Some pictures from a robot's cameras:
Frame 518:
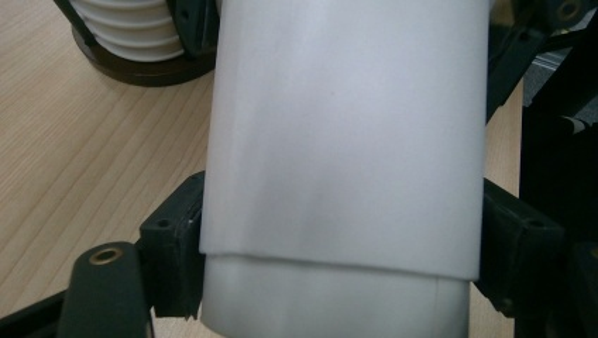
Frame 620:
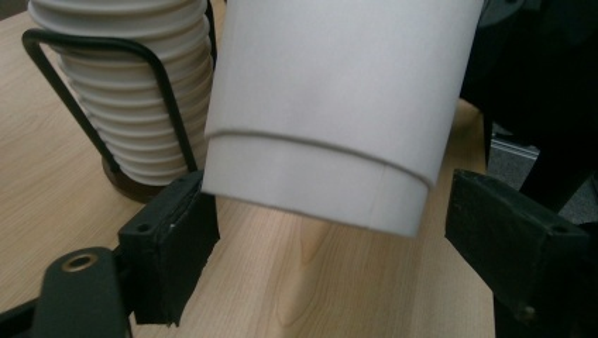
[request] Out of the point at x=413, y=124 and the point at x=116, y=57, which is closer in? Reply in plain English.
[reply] The point at x=413, y=124.
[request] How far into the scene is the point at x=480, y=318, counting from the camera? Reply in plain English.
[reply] Depth: 19.7 cm.
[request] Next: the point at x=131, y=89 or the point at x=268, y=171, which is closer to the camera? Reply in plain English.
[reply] The point at x=268, y=171 is in front.
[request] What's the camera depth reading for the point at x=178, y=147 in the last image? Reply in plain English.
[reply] Roughly 21.1 cm from the viewpoint.
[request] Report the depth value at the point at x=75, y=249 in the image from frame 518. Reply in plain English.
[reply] 15.6 cm from the camera.
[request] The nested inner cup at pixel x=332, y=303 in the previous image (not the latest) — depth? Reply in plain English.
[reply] 5.9 cm.
